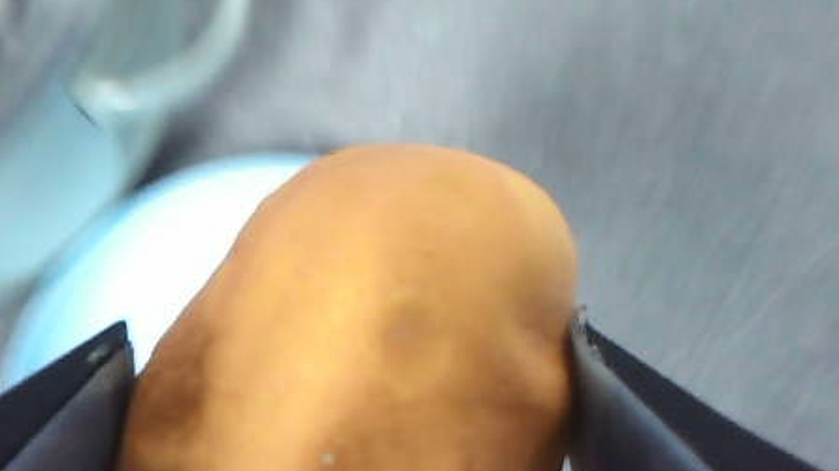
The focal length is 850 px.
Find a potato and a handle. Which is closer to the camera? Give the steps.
Potato: at (353, 398), depth ≈ 9.7 cm
Handle: at (155, 89), depth ≈ 22.6 cm
Depths: 9.7 < 22.6
Closer to the camera: potato
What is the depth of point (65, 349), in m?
0.316
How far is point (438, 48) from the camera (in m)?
0.361
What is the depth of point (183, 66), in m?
0.229
